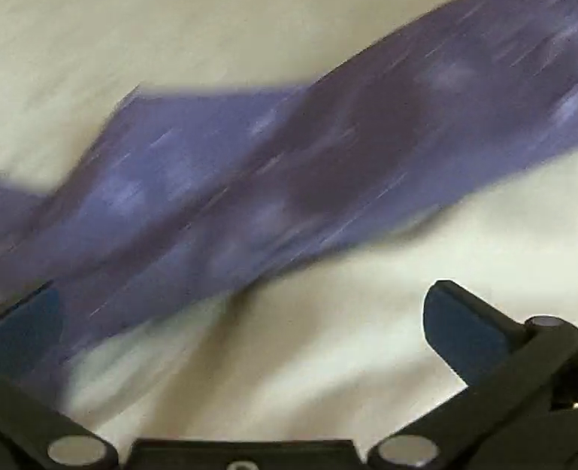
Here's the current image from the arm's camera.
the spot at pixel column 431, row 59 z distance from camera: 255 millimeters
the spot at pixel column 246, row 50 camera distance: 417 millimeters
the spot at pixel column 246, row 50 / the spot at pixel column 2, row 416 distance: 391 millimeters
